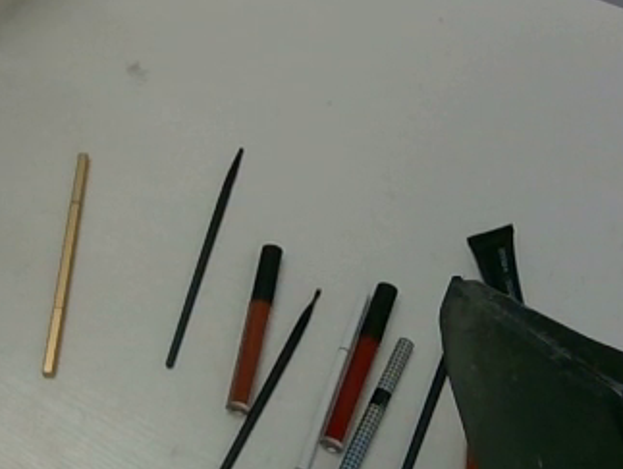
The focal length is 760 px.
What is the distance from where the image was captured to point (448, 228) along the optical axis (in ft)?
1.64

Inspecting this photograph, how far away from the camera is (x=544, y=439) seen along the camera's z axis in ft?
0.35

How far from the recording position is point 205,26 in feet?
1.85

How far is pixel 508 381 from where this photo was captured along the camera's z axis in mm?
120

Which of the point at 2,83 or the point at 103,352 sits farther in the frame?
the point at 2,83

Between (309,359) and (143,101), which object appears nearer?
(309,359)

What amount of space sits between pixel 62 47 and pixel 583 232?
381mm

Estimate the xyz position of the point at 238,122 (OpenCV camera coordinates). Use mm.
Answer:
(-51, -77, 522)

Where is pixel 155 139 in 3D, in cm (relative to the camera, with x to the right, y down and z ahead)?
(-10.6, -6.4, 50.4)

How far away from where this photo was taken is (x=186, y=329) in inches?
17.21

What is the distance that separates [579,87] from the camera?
0.58 meters

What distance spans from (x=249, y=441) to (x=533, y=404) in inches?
12.49

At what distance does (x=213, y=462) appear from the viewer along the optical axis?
402 millimetres

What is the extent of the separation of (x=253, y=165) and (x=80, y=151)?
0.381 feet

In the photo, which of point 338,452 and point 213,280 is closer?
point 338,452

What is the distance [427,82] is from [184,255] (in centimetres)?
22.8

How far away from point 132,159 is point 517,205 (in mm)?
255

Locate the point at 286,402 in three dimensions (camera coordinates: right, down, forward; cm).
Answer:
(-1.5, 9.2, 42.5)

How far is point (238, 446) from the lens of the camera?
40.6 cm

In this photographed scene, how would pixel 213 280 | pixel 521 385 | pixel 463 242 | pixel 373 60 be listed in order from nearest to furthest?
1. pixel 521 385
2. pixel 213 280
3. pixel 463 242
4. pixel 373 60

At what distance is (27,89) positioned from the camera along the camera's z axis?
511 mm

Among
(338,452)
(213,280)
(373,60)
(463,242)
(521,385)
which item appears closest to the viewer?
(521,385)

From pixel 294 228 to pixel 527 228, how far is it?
0.15 meters
